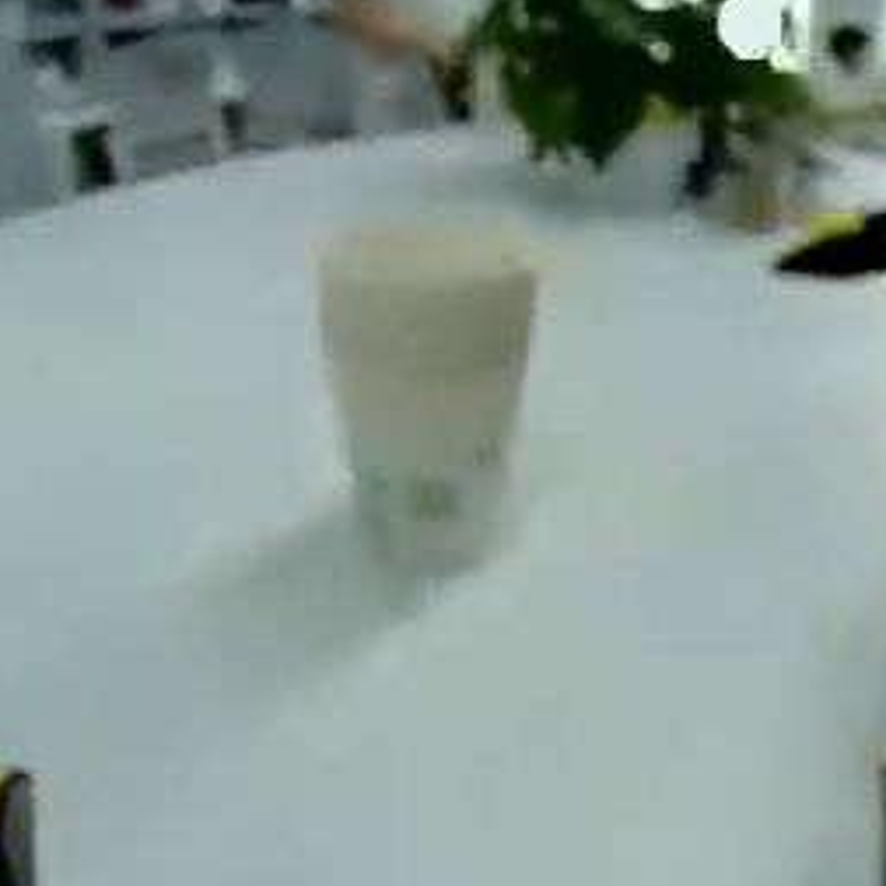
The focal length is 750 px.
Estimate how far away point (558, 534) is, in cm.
29.3
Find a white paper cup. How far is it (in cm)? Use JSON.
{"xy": [425, 295], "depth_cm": 20.8}
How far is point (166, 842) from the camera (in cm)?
17.5
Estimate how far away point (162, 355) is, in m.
0.44
